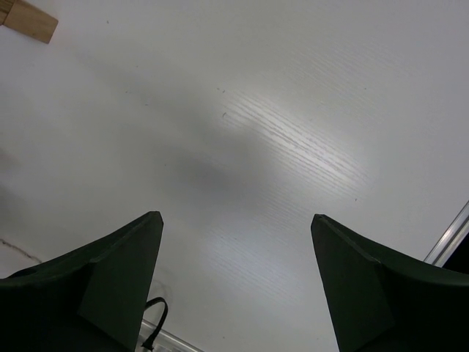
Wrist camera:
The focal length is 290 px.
Question: How far left/right must the TCP travel to sit in line with the wood block seen at <25, 18>, in cm? Answer in JSON. Count left as positive.
Answer: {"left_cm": 21.1}

Question: Along the approach axis only, how far from the fingertips to the wood block seen at <25, 18>, in cm? Answer in JSON.
Answer: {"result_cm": 23.2}

